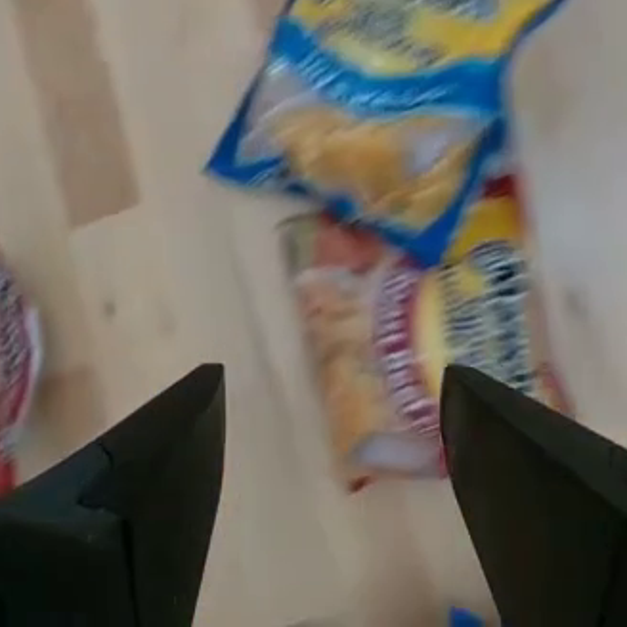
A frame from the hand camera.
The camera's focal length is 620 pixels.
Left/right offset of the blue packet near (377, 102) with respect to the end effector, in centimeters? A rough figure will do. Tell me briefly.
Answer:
About 3 cm right.
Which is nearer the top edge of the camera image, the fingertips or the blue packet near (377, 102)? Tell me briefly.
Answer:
The blue packet near (377, 102) is closer to the top edge than the fingertips.
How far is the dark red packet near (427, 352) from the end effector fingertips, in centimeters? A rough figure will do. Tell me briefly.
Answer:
Around 15 cm to the dark red packet near (427, 352).
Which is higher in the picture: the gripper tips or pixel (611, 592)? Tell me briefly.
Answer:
The gripper tips are higher in the picture.
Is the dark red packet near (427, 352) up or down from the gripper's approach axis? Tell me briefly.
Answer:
It's down in the gripper's frame.
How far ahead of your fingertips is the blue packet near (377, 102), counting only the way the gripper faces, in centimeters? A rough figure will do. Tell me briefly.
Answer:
17 cm.
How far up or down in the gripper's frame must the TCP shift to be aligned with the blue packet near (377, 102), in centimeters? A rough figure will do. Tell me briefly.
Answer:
It's 4 cm up.
